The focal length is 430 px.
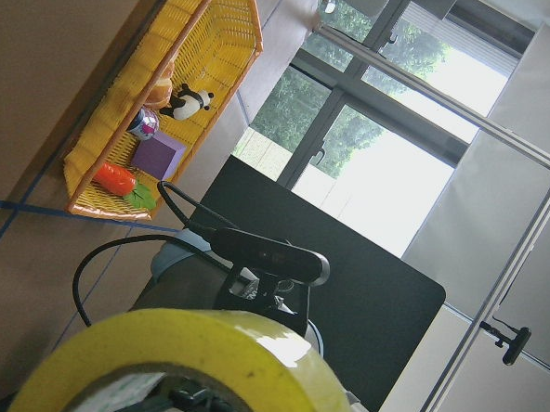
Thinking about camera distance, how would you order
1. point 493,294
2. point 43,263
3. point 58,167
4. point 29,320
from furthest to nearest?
point 493,294
point 29,320
point 43,263
point 58,167

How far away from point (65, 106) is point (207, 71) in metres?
0.34

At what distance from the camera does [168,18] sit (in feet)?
1.89

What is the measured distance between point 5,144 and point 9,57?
0.10 metres

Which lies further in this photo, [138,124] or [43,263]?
[43,263]

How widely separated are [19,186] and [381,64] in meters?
1.13

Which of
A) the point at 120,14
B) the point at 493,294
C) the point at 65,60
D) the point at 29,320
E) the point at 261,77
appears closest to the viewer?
the point at 65,60

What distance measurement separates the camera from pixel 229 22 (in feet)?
2.46

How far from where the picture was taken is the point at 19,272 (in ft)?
2.11

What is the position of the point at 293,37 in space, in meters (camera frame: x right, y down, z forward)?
(0.054, -0.500, 1.285)

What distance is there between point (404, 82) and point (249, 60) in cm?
72.0

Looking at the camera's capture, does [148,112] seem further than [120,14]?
Yes

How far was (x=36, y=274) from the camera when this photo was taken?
0.69 meters

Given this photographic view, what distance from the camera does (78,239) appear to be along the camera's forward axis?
75.5cm

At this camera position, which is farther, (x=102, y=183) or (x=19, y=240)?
(x=102, y=183)

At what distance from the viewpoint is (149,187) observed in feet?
2.60

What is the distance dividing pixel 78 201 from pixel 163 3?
0.29 m

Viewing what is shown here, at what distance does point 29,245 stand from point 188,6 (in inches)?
15.88

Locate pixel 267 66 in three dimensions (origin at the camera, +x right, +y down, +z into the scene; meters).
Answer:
(-0.022, -0.388, 1.203)

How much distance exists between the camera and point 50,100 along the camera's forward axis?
19.60 inches

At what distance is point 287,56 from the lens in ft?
4.38

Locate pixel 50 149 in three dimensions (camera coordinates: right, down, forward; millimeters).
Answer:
(-283, -71, 548)

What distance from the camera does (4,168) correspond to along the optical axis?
49.1 cm
